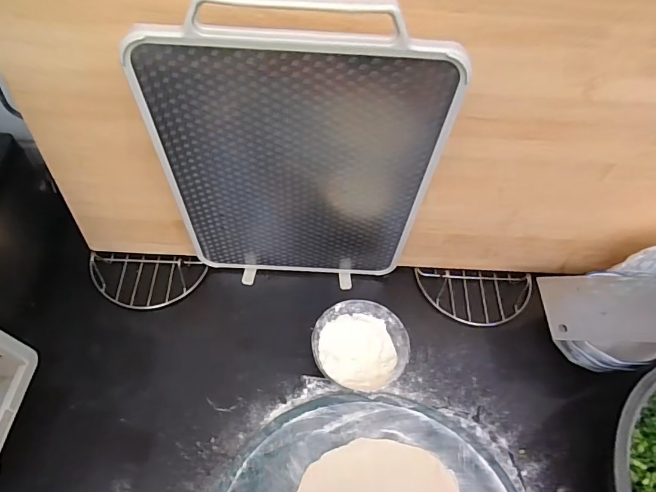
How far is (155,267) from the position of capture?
62.6 cm

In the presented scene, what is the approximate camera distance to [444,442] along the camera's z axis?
1.648 ft

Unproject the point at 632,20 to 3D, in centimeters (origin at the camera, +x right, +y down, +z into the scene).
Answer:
(28.2, -20.6, 41.7)

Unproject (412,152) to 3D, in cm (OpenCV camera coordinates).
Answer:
(8.4, -9.1, 43.2)

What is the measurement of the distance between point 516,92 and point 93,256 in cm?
58.0

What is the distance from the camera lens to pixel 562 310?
52.4cm

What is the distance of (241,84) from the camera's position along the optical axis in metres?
0.370

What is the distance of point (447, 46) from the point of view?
1.113ft

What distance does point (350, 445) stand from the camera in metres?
0.495

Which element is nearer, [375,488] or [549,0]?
[549,0]

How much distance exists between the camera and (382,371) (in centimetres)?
53.6

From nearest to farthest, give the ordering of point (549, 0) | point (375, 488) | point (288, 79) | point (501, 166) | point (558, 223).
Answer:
point (288, 79)
point (549, 0)
point (375, 488)
point (501, 166)
point (558, 223)

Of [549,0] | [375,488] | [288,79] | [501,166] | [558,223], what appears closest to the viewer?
[288,79]

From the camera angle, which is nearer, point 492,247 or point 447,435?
point 447,435

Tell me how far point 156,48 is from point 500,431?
559mm

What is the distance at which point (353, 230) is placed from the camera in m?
0.543

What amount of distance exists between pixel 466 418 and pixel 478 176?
12.05 inches

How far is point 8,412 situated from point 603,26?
0.725 metres

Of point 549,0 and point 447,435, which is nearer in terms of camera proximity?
point 549,0

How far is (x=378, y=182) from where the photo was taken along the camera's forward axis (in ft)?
1.549

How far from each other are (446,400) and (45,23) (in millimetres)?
605

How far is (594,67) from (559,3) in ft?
0.254

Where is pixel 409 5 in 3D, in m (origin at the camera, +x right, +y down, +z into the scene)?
(0.073, -0.212, 0.397)
